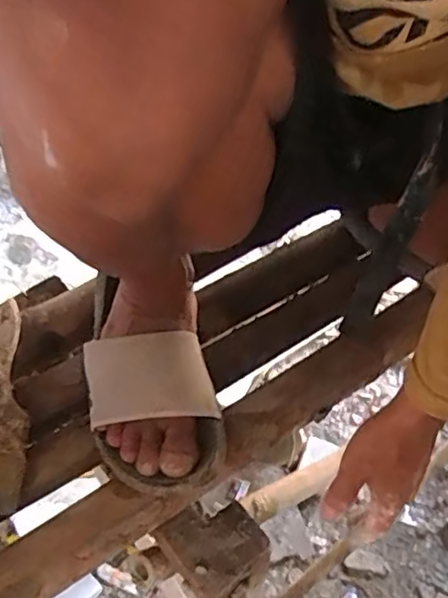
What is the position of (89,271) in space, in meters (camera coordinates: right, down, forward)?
(-0.646, -0.122, 2.860)

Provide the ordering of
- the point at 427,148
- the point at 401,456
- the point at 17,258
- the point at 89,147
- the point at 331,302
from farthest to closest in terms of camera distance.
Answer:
the point at 17,258 > the point at 331,302 > the point at 401,456 > the point at 427,148 > the point at 89,147

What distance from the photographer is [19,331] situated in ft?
1.797

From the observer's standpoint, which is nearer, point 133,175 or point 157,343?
point 133,175

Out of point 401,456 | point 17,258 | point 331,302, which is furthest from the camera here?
point 17,258

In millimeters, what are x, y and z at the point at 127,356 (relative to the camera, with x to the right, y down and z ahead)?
(-81, 49, 491)

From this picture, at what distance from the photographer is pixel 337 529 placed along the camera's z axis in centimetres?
218.0

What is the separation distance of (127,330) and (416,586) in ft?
6.515

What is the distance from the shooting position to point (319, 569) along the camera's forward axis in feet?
4.914

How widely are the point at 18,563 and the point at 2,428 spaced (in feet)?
0.363

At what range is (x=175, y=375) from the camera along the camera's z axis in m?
0.475

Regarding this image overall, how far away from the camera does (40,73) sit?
0.190m

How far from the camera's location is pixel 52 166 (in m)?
0.207

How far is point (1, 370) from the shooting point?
1.710ft

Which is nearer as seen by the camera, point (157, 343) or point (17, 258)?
point (157, 343)

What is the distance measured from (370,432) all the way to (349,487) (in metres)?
0.049

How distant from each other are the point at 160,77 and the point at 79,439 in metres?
0.389

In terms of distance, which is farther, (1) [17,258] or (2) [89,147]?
(1) [17,258]

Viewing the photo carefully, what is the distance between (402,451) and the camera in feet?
1.477

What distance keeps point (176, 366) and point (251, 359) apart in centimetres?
12.0

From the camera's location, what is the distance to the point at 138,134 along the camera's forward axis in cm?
20.0

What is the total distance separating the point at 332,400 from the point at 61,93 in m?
0.427

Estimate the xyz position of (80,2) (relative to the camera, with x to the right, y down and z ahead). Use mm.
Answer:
(-42, -84, 179)
